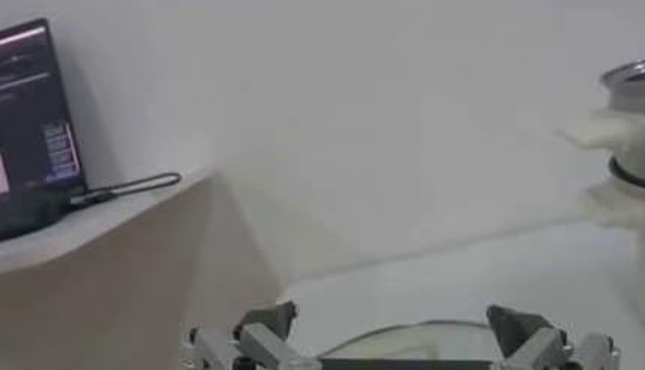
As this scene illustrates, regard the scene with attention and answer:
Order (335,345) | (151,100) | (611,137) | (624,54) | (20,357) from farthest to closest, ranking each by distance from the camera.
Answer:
(20,357) > (151,100) > (624,54) > (335,345) > (611,137)

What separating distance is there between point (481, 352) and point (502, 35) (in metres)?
0.417

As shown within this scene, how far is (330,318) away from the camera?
61.1 cm

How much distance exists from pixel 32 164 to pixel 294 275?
41.8 cm

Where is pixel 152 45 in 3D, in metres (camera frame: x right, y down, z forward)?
(-0.243, -0.202, 0.749)

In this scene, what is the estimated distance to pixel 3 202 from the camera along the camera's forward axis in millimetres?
537

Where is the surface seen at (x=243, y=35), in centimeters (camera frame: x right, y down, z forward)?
(-10.9, -21.1, 71.7)

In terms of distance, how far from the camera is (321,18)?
688 mm

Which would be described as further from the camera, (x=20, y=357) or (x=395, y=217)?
(x=20, y=357)

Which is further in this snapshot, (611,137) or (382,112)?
(382,112)

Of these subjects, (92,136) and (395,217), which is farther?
(92,136)

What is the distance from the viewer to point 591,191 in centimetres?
39.7

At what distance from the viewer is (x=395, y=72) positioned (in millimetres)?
682

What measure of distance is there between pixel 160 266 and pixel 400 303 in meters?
0.423

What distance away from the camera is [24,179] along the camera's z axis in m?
0.776

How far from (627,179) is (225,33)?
56.3 cm

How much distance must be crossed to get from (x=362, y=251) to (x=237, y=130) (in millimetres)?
260

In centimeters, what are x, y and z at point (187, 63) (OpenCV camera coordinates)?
(-19.3, -17.5, 74.4)

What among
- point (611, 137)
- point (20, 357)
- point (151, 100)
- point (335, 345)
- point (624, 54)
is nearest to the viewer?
point (611, 137)

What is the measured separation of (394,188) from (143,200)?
33.5cm

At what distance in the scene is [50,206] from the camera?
0.554m

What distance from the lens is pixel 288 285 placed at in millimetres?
788

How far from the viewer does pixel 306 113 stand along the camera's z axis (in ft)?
2.369
